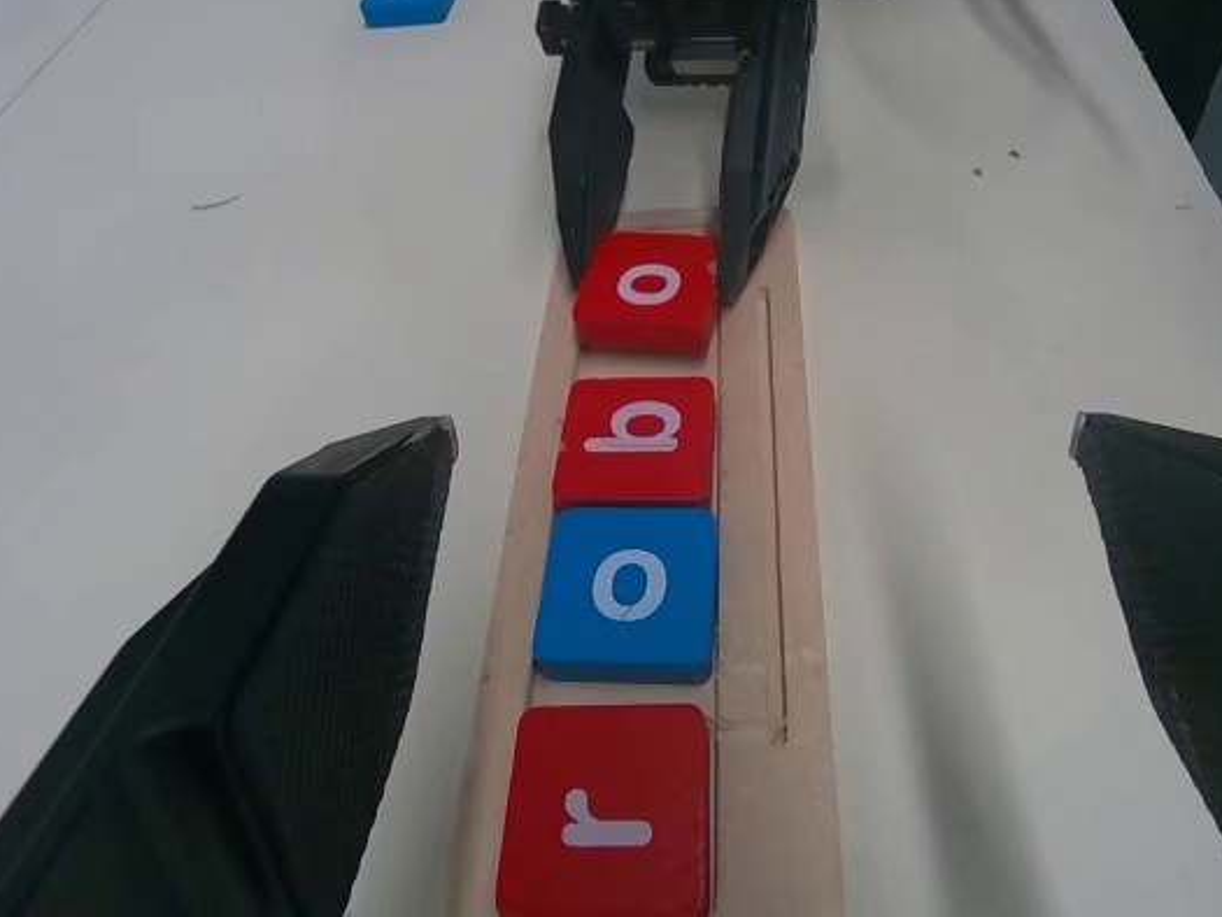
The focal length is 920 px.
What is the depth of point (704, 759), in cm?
14.1
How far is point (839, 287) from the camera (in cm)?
22.0
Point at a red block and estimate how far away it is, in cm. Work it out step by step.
Position in the image: (611, 783)
Edges: (508, 811), (708, 811)
Apparent span = 708 − 508 = 200 px
Physical span ≈ 3.0 cm
Distance from the camera = focal length × physical span ÷ apparent span = 920 × 3.0 ÷ 200 = 13.8 cm
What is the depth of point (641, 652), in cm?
15.2
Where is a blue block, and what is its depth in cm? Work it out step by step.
Position in the image: (627, 613)
Edges: (543, 595), (715, 595)
Apparent span = 715 − 543 = 172 px
Physical span ≈ 3.0 cm
Distance from the camera = focal length × physical span ÷ apparent span = 920 × 3.0 ÷ 172 = 16.0 cm
